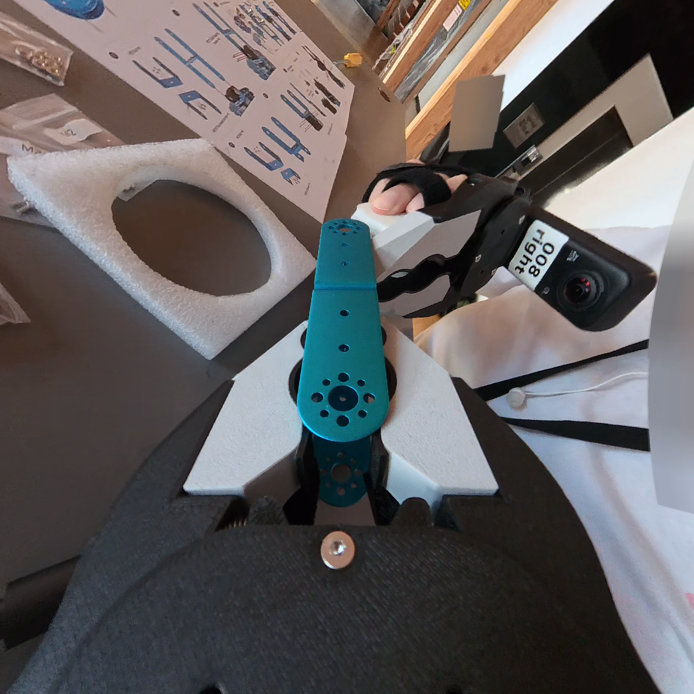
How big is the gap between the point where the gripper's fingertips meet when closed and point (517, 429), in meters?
0.171

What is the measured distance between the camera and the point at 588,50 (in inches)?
134.48

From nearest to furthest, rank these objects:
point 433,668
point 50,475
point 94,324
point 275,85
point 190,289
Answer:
point 433,668
point 50,475
point 94,324
point 190,289
point 275,85

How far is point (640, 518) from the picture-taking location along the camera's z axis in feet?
0.549

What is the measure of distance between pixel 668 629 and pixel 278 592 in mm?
221

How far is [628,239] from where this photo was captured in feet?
0.877

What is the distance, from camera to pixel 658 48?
336.5 cm

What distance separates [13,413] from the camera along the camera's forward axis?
0.106 metres

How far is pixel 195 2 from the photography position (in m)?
0.270

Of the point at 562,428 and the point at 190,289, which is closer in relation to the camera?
the point at 190,289

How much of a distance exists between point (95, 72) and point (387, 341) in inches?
10.32

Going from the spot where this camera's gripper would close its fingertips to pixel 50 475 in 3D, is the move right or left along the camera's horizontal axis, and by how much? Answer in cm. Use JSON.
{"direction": "left", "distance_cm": 10.7}

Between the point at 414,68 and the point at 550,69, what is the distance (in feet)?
7.074

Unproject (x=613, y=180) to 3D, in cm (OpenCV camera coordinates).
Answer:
(222.5, -138.8, 243.3)

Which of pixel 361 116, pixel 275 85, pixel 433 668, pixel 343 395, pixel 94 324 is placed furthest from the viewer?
pixel 361 116

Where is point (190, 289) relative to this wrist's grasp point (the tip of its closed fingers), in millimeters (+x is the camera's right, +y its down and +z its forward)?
(-89, -19, 15)

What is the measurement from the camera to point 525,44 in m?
4.156

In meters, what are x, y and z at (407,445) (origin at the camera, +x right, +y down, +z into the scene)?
(0.015, 0.024, 0.072)

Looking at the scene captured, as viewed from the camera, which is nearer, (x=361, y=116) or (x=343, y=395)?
(x=343, y=395)

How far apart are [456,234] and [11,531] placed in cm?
22.5

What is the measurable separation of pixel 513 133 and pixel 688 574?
216.48 inches

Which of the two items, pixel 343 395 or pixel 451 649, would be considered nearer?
pixel 451 649

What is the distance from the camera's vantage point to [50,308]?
12.5 cm

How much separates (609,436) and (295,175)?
0.328 m

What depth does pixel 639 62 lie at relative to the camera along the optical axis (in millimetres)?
3470

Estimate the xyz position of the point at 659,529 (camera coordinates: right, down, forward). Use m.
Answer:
(0.173, 0.101, 0.162)

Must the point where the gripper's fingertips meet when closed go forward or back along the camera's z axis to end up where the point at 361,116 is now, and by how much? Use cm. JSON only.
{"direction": "forward", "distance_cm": 31.4}
